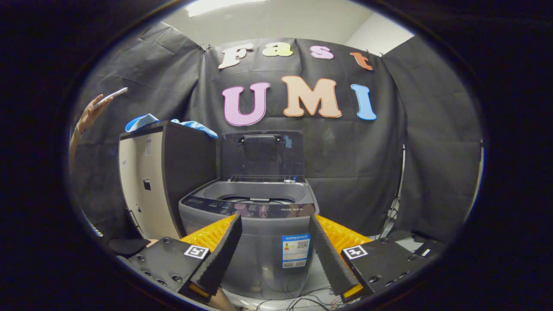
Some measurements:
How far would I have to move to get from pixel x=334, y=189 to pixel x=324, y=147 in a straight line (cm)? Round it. 27
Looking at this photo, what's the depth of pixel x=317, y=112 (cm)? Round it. 70
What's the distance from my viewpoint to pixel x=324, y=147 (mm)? 711
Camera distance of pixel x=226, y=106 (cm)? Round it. 72
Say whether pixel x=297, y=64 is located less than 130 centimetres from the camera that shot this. yes
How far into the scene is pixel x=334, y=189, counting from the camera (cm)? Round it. 72
